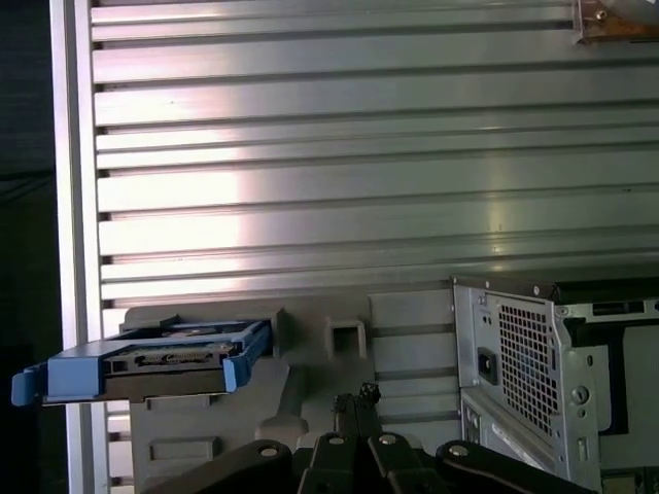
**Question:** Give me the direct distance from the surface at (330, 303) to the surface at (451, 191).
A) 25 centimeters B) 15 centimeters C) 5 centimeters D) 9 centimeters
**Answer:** B) 15 centimeters

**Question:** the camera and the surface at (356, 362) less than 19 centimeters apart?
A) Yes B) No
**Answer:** B) No

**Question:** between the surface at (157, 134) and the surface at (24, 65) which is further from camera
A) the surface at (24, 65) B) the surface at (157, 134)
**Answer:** A) the surface at (24, 65)

